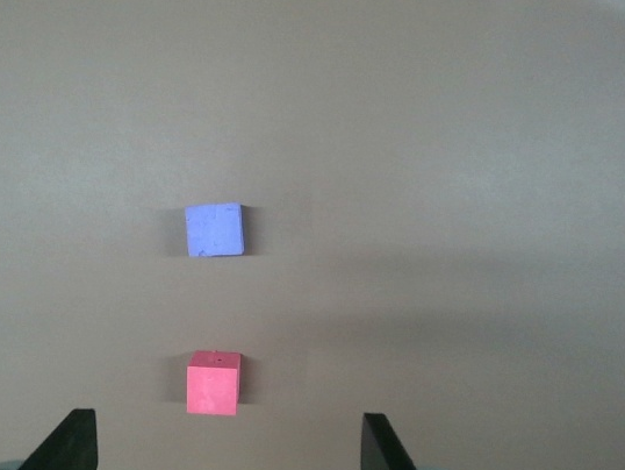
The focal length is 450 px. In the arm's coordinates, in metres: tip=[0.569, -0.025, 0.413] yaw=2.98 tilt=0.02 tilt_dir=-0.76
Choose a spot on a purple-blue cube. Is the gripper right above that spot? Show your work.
Purple-blue cube: pixel (216, 230)
Going straight down, the gripper lands at: (255, 291)
Gap right in the image ≈ -0.042 m
Gap up in the image ≈ 0.078 m
Image right, in the arm's axes = (cos(yaw), sin(yaw)) = (cos(2.98), sin(2.98)) = (-0.987, 0.161)
Image up, in the arm's axes = (-sin(yaw), cos(yaw)) = (-0.161, -0.987)
Move = gap right × image right + gap up × image up = -0.042 × (-0.987, 0.161) + 0.078 × (-0.161, -0.987) = (0.029, -0.084) m
Goal = tip + move = (0.569, -0.025) + (0.029, -0.084) = (0.598, -0.109) m
Length of the move = √(0.029² + (-0.084)²) = 0.089 m
Lined up (within 0.02 m)? 0.089 ≥ 0.02, so no
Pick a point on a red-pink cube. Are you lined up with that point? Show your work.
Red-pink cube: pixel (214, 384)
Going straight down, the gripper lands at: (255, 291)
Gap right in the image ≈ -0.051 m
Gap up in the image ≈ -0.105 m
Image right, in the arm's axes = (cos(yaw), sin(yaw)) = (cos(2.98), sin(2.98)) = (-0.987, 0.161)
Image up, in the arm's axes = (-sin(yaw), cos(yaw)) = (-0.161, -0.987)
Move = gap right × image right + gap up × image up = -0.051 × (-0.987, 0.161) + (-0.105) × (-0.161, -0.987) = (0.067, 0.095) m
Goal = tip + move = (0.569, -0.025) + (0.067, 0.095) = (0.636, 0.070) m
Length of the move = √(0.067² + 0.095²) = 0.116 m
Lined up (within 0.02 m)? 0.116 ≥ 0.02, so no
